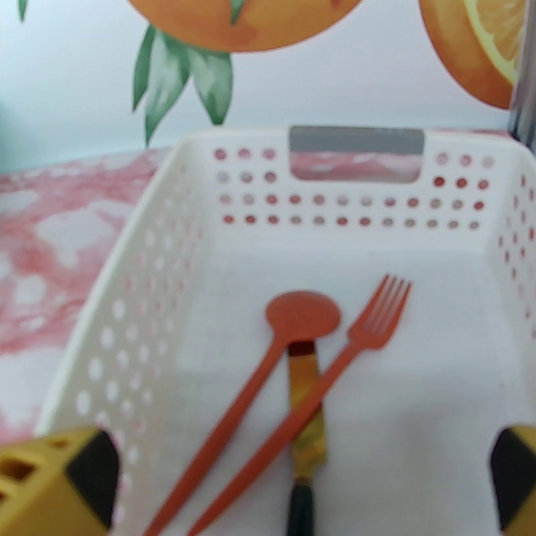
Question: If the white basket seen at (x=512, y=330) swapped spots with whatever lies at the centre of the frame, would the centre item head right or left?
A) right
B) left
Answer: A) right

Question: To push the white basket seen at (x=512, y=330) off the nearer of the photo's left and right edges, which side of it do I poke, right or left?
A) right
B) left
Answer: B) left

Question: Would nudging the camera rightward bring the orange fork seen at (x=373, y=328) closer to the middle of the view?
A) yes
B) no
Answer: A) yes

